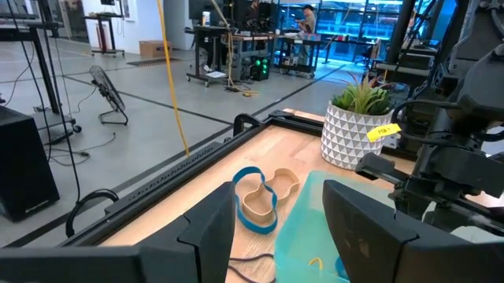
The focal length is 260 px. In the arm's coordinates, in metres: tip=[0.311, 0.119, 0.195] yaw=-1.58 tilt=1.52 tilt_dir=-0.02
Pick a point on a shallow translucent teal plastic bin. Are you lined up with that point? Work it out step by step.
Shallow translucent teal plastic bin: at (303, 243)
Going straight down, the gripper lands: below the picture
Offset right in the picture ≈ 0.074 m
Offset up in the picture ≈ 0.174 m
Picture right, in the arm's axes = (cos(yaw), sin(yaw)) = (cos(-1.58), sin(-1.58)) = (-0.009, -1.000)
Picture up, in the arm's axes = (-sin(yaw), cos(yaw)) = (1.000, -0.009)
Move = offset right × picture right + offset up × picture up = 0.074 × (-0.009, -1.000) + 0.174 × (1.000, -0.009) = (0.173, -0.076) m
New position = tip + move = (0.311, 0.119) + (0.173, -0.076) = (0.484, 0.043) m
Length of the move = √(0.173² + (-0.076)²) = 0.189 m
Lined up (within 0.02 m)? 0.189 ≥ 0.02, so no
